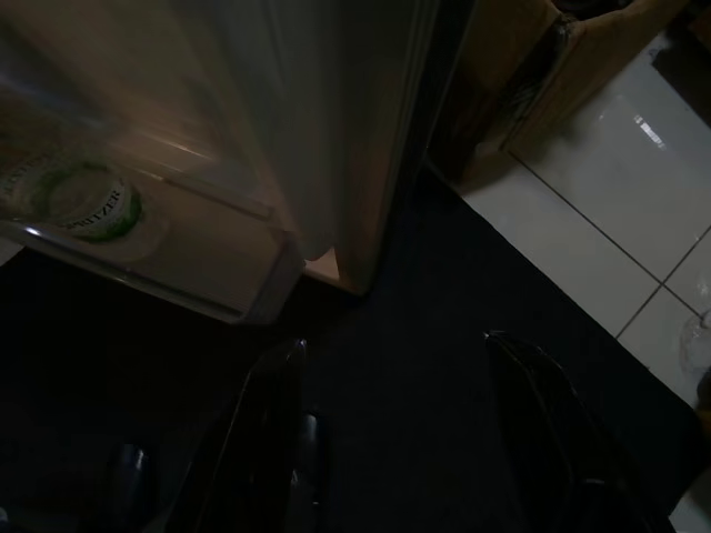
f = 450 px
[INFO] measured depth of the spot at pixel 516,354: 9.1 centimetres
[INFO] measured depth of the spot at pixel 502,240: 71.1 centimetres
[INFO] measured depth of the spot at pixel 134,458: 59.4 centimetres
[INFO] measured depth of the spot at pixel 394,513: 60.1 centimetres
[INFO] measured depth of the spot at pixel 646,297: 70.1 centimetres
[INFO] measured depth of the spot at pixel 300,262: 37.0 centimetres
